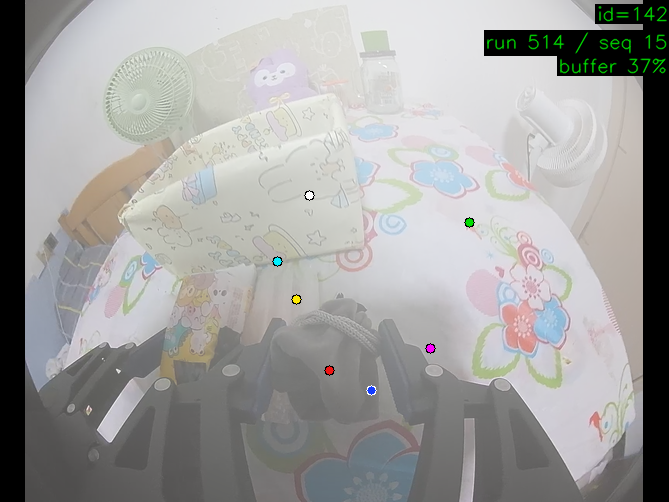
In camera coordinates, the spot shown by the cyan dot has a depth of 19 cm.
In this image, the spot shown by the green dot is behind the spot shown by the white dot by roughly 4 cm.
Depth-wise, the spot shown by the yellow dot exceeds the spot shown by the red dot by 9 cm.
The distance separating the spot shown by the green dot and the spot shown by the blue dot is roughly 17 cm.
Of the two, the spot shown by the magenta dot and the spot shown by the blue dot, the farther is the spot shown by the magenta dot.
